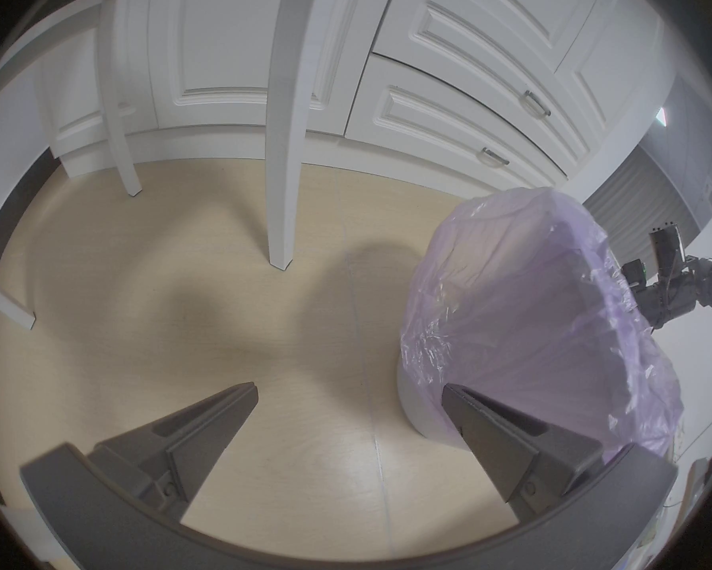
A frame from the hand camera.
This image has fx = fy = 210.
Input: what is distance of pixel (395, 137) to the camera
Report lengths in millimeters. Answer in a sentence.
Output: The camera is separated from pixel (395, 137) by 396 mm.
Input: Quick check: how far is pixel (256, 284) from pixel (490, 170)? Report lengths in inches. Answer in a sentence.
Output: The real-world distance between pixel (256, 284) and pixel (490, 170) is approximately 25.9 in.
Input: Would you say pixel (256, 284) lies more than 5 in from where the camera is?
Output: yes
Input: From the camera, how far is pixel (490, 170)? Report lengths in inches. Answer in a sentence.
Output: Pixel (490, 170) sits 19.1 in from the camera.
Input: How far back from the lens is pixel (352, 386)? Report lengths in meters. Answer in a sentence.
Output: The depth of pixel (352, 386) is 0.235 m.
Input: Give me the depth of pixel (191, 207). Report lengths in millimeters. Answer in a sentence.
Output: From the viewpoint of this photo, pixel (191, 207) is 287 mm away.
